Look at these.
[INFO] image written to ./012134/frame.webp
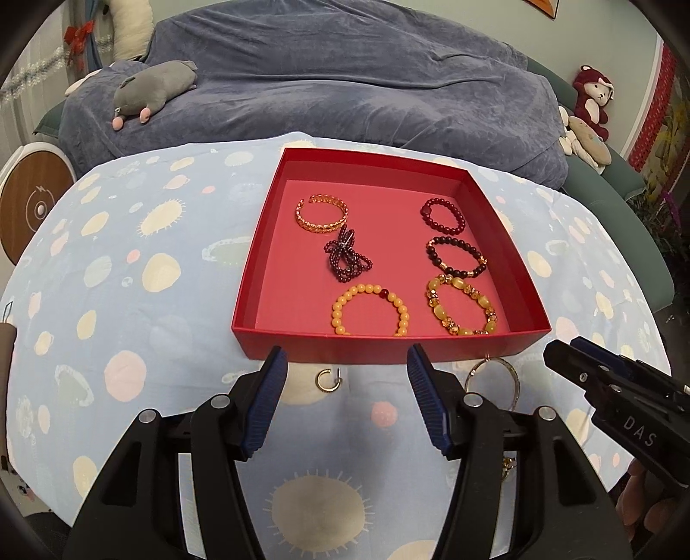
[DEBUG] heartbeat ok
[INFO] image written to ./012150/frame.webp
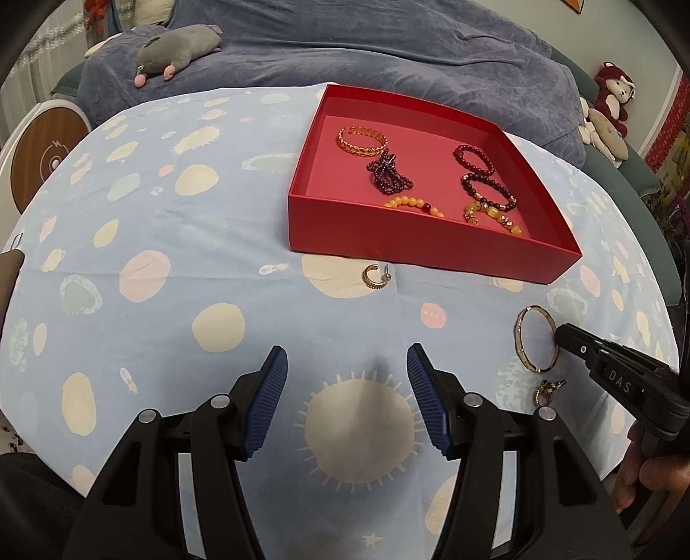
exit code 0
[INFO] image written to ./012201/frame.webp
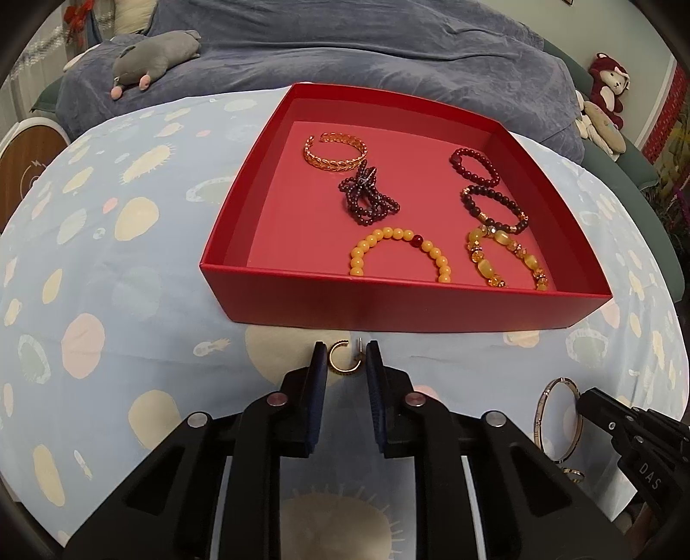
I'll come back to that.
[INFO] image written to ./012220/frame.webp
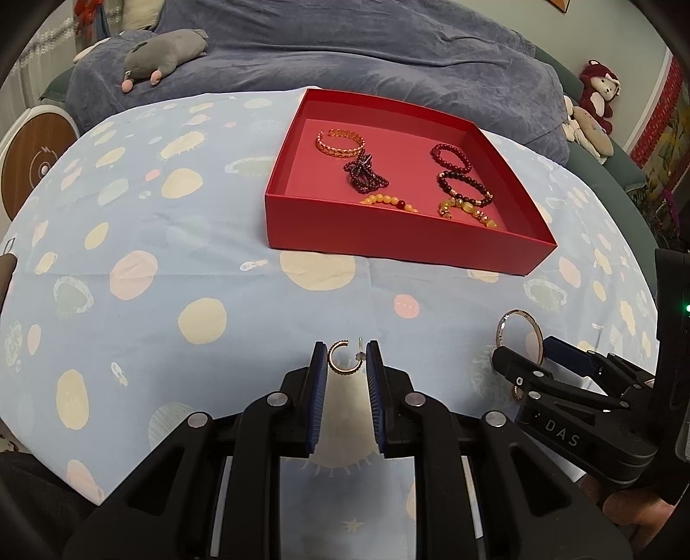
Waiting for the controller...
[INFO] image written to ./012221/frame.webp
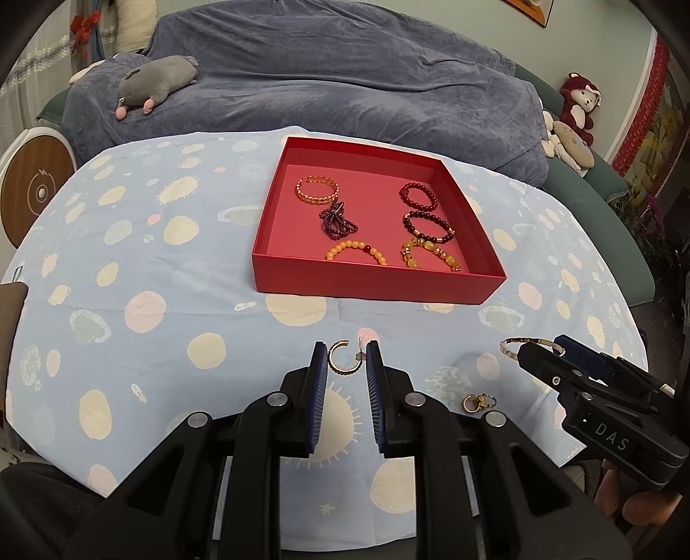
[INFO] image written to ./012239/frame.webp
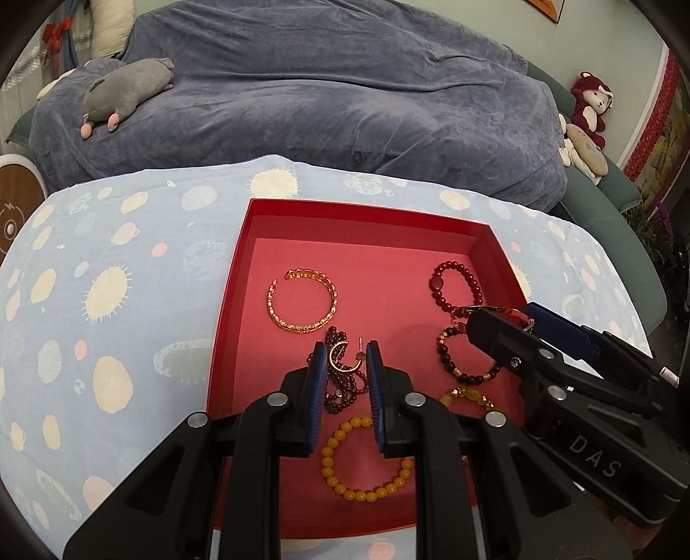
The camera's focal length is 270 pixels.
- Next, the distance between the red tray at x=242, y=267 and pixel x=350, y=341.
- around 4.0 inches
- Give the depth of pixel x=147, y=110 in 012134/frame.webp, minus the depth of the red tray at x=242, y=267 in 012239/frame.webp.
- 15.3 inches
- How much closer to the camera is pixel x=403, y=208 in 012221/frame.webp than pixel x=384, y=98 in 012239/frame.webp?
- 16.4 inches
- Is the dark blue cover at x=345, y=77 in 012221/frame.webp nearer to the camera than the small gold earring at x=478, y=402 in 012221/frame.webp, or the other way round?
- the small gold earring
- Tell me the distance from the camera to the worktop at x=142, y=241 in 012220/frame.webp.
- around 6.9 inches
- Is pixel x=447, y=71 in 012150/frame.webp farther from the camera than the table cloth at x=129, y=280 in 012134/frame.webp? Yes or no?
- yes
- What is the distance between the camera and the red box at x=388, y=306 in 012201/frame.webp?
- around 4.3 inches
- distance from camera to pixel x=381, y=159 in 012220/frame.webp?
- around 11.1 inches
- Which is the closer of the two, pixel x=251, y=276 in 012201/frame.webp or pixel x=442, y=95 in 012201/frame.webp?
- pixel x=251, y=276 in 012201/frame.webp
